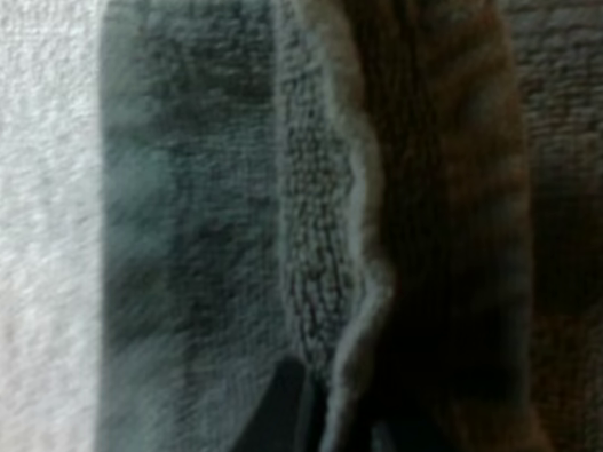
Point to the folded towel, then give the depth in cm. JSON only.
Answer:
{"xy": [190, 237], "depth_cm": 14.2}

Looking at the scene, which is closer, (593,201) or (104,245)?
(593,201)

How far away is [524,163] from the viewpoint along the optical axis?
12.2 centimetres

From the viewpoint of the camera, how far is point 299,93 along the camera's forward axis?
11.2 cm

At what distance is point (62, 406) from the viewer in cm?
17.1

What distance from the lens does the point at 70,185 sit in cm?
15.7

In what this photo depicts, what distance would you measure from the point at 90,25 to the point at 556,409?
0.393 feet

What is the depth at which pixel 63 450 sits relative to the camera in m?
0.172

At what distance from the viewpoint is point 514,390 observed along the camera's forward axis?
0.413ft

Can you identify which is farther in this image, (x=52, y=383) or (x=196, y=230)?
(x=52, y=383)

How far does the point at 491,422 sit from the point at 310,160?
0.189 feet

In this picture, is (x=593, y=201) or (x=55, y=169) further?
(x=55, y=169)

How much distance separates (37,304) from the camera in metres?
0.177

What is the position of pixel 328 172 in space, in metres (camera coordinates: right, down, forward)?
(0.004, -0.008, 0.109)

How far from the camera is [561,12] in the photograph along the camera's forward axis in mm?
118

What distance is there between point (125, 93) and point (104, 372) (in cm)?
6.4

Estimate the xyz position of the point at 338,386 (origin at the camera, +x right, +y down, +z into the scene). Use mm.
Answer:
(5, 22, 97)

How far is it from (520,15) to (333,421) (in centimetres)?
7.4
